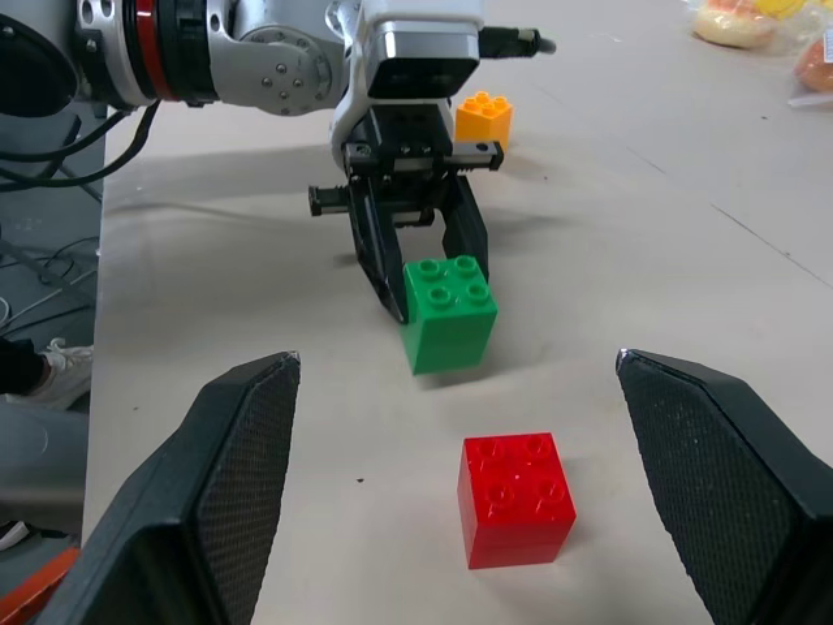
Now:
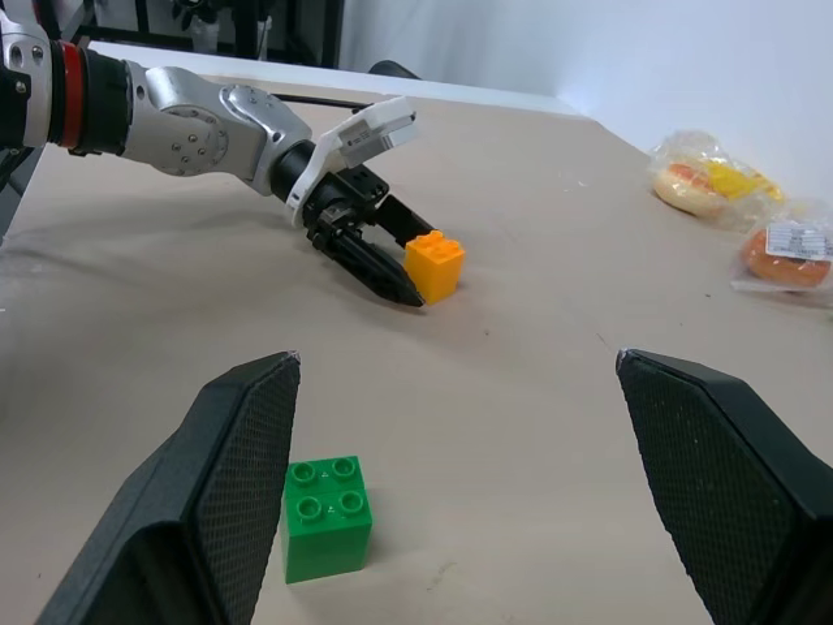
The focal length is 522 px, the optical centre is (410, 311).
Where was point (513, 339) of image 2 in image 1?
[572, 179]
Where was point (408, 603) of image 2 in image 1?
[521, 378]
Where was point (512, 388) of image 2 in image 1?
[579, 217]
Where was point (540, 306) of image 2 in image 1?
[594, 150]
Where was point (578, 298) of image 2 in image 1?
[630, 138]
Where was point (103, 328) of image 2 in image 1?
[206, 222]
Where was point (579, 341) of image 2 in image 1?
[637, 173]
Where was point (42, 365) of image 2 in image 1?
[167, 255]
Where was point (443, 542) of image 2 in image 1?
[541, 334]
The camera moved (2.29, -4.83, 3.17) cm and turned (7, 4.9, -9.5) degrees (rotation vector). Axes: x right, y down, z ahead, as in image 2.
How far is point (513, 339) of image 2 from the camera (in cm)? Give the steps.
Same point in image 1: (572, 179)
Lens distortion: small
Without the rotation = (572, 179) rotated by (-7, -4.9, 9.5) degrees = (535, 271)
Parallax in y = 271 - 339 = -68 px
Pixels from centre = 271 - 311 = -40 px
Depth = (focal length * move down - pixels from centre * move ahead) / parallax = (522 * (-4.83) - (-40) * 3.17) / (-68) = (-2521.26 - (-126.8)) / (-68) = -2394.46 / (-68) = 35.2 cm
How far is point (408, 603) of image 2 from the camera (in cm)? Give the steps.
Same point in image 1: (521, 378)
Lens distortion: small
Without the rotation = (521, 378) rotated by (-7, -4.9, 9.5) degrees = (459, 457)
Parallax in y = 457 - 603 = -146 px
Pixels from centre = 457 - 311 = 146 px
Depth = (focal length * move down - pixels from centre * move ahead) / parallax = (522 * (-4.83) - 146 * 3.17) / (-146) = (-2521.26 - 462.82) / (-146) = -2984.08 / (-146) = 20.4 cm
